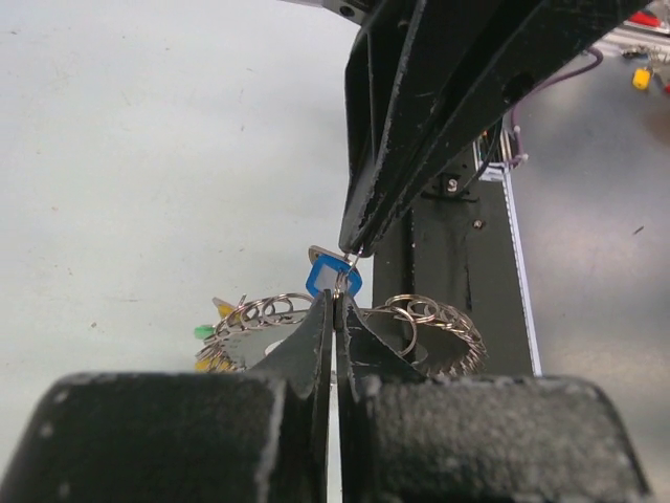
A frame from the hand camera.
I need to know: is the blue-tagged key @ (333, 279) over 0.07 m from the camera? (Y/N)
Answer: Y
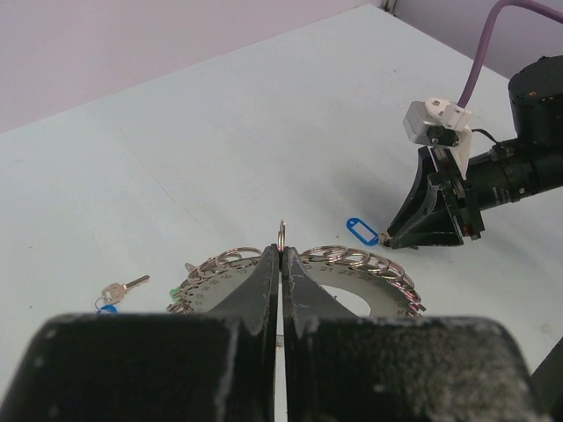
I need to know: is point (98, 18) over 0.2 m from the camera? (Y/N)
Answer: Y
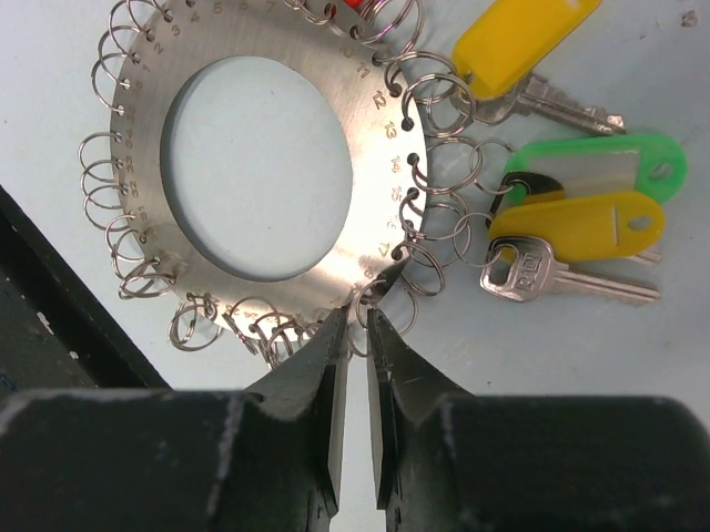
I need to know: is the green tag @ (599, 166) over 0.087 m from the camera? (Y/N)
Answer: Y
